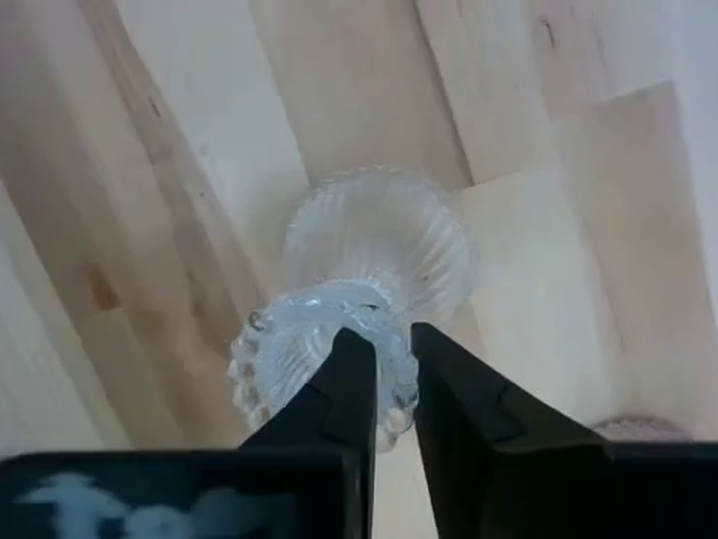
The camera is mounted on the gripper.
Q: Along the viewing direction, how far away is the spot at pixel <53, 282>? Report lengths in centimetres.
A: Maybe 18.9 cm.
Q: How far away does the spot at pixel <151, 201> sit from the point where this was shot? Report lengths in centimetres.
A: 18.1 cm or so.
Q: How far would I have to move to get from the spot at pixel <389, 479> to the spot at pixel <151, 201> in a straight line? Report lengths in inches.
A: ~5.9 in
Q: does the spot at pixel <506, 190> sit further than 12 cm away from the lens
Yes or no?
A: Yes
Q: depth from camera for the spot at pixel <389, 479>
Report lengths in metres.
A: Looks like 0.209 m.
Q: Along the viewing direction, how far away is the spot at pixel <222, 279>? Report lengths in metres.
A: Maybe 0.188 m.
